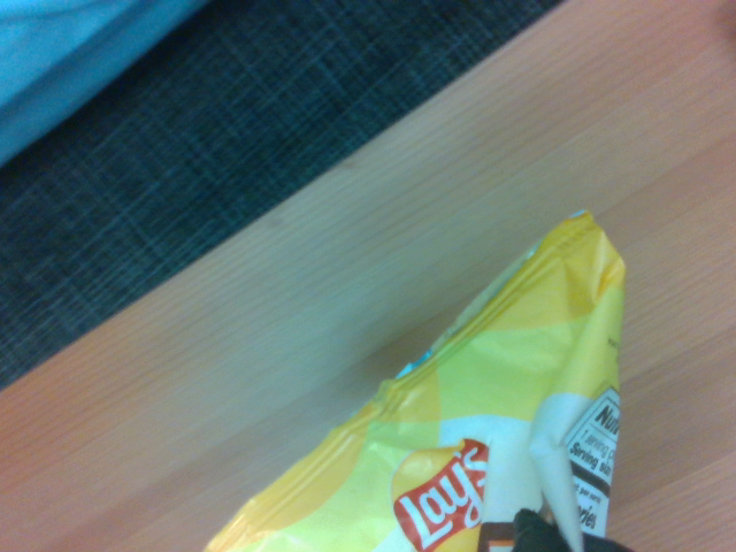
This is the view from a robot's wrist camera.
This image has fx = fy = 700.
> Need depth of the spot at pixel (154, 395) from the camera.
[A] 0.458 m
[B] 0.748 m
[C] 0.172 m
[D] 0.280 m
D
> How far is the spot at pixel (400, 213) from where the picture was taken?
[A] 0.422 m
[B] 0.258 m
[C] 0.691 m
B
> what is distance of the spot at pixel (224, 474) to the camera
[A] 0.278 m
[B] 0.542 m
A
